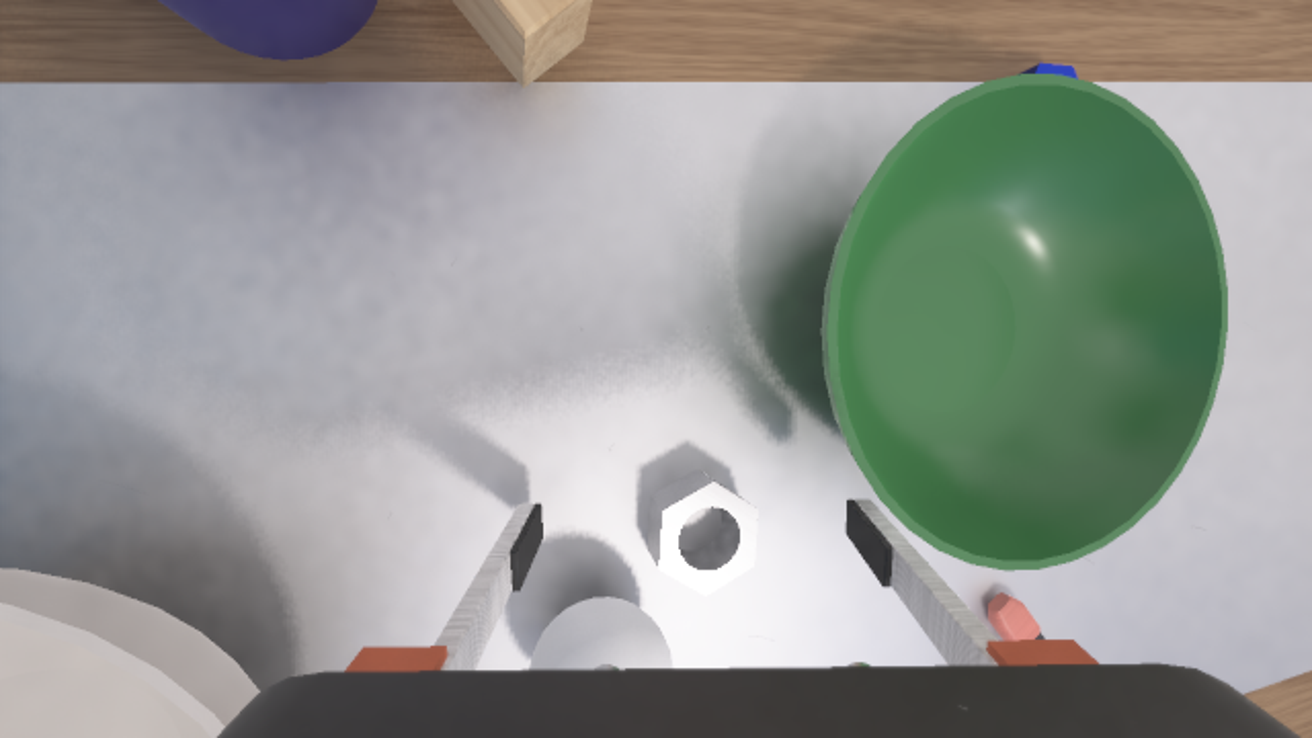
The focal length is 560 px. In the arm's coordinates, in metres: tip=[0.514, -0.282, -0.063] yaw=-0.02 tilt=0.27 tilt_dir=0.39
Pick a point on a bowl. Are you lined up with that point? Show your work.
Bowl: pixel (1026, 322)
Where the gripper would land: (687, 511)
Error right in the picture ~ 0.142 m
Error up in the picture ~ 0.056 m
Picture right, in the arm's axes = (cos(yaw), sin(yaw)) = (cos(-0.02), sin(-0.02)) = (1.000, -0.020)
Picture up, in the arm's axes = (-sin(yaw), cos(yaw)) = (0.020, 1.000)
Move = error right * picture right + error up * picture up = 0.142 * (1.000, -0.020) + 0.056 * (0.020, 1.000) = (0.143, 0.053) m
New position = tip + move = (0.514, -0.282) + (0.143, 0.053) = (0.657, -0.229) m
Length of the move = sqrt(0.143**2 + 0.053**2) = 0.153 m
Lined up (within 0.02 m)? 0.153 >= 0.02, so no
